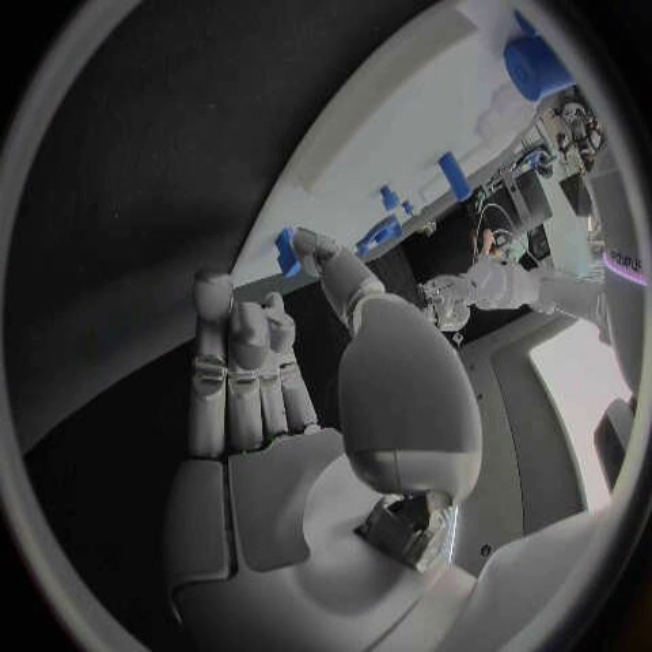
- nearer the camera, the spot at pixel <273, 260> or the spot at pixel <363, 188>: spot at pixel <363, 188>
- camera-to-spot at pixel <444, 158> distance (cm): 11.2
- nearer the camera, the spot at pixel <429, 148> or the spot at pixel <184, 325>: spot at pixel <429, 148>
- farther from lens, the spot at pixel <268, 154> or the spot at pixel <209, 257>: spot at pixel <209, 257>
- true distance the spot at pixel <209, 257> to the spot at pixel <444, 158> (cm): 20.3
